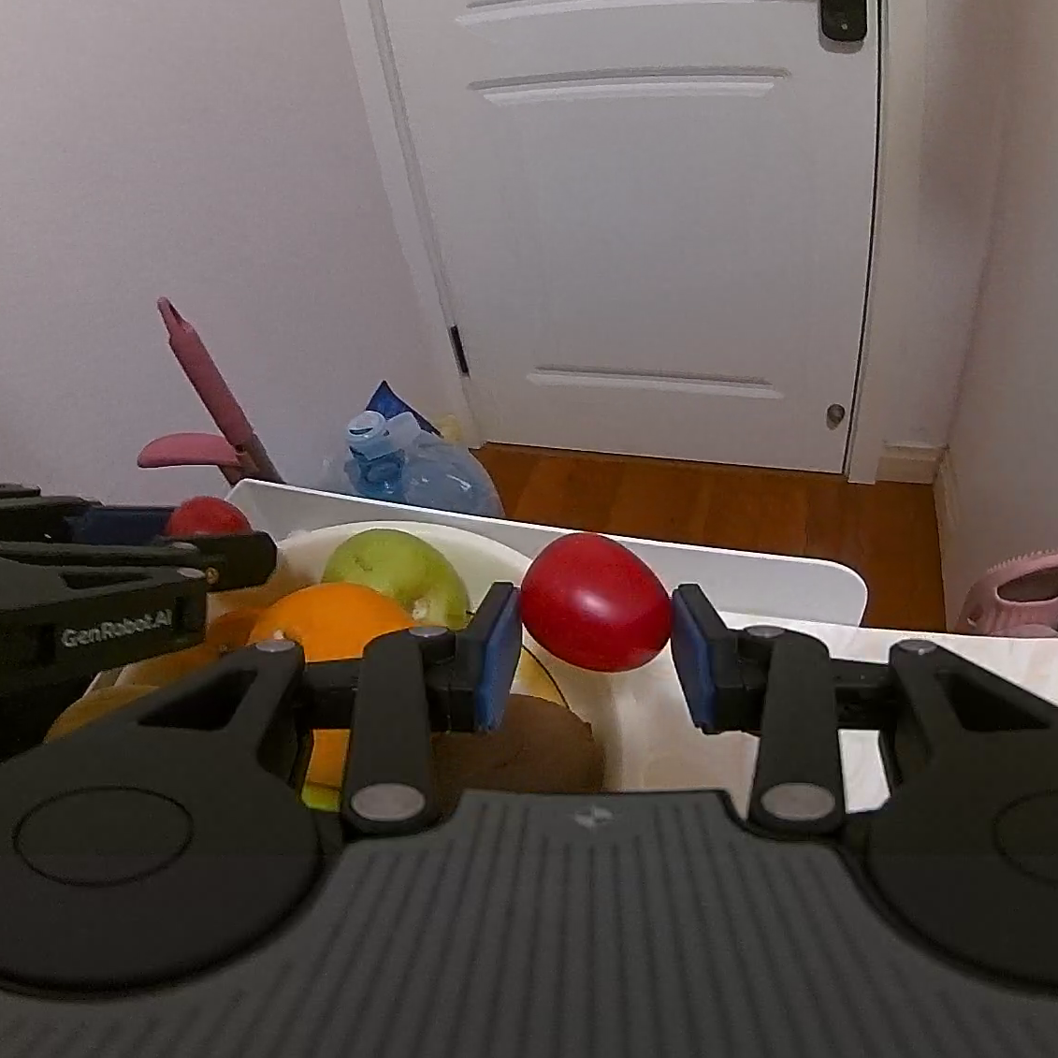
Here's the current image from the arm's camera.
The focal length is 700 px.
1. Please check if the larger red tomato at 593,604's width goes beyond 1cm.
yes
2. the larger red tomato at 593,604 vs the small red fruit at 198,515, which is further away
the small red fruit
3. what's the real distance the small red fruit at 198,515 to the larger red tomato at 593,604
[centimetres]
about 15.2cm
